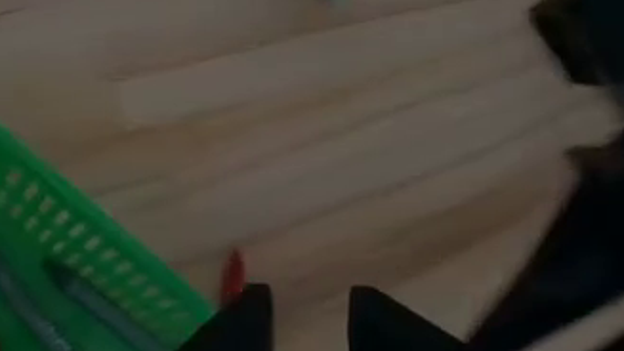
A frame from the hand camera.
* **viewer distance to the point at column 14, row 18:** 10.2 inches
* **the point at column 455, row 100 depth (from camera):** 15.3 inches
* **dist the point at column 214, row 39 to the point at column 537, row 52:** 9.5 inches
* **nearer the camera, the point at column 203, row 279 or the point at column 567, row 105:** the point at column 203, row 279
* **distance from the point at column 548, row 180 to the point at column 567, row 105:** 2.4 inches
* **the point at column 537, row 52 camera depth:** 17.3 inches
